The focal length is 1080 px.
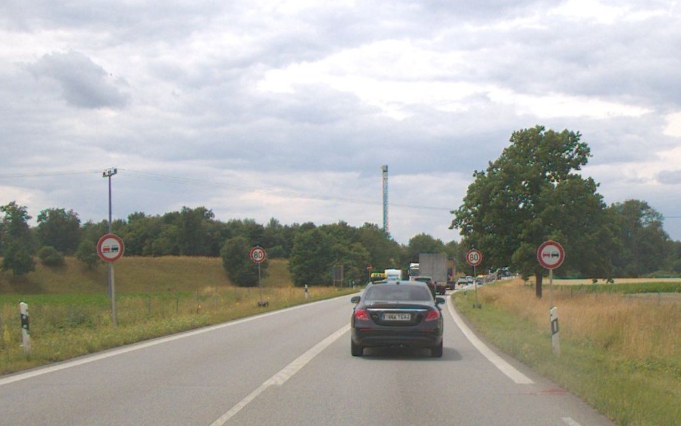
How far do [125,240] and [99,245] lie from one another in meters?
0.73

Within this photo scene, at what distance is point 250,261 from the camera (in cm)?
5345

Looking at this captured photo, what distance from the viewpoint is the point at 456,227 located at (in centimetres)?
7608

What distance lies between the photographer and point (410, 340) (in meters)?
19.7

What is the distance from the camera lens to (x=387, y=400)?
13.3m

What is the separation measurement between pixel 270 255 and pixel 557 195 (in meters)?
25.9

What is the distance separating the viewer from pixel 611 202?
76.9 metres

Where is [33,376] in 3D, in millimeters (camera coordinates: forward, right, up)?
(16892, -4729, -2405)

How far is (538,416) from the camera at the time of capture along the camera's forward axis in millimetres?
11753

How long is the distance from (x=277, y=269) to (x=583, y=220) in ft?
94.6

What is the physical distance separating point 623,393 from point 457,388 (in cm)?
252

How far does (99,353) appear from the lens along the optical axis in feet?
72.6

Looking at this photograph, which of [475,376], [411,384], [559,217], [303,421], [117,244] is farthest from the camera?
[559,217]

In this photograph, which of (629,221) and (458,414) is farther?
(629,221)

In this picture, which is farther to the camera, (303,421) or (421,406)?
(421,406)

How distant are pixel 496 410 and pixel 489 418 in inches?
35.6

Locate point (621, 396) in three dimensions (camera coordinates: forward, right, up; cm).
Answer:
(1200, 319, -199)

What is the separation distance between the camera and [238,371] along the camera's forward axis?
17.8 m

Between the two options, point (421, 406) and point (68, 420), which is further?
point (421, 406)

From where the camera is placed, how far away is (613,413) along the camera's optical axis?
11.7 metres

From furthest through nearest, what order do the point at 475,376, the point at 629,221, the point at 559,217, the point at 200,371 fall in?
1. the point at 629,221
2. the point at 559,217
3. the point at 200,371
4. the point at 475,376

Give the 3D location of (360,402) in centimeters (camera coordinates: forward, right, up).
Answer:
(1315, 24, -221)

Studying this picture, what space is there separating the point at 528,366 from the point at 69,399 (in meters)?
8.27
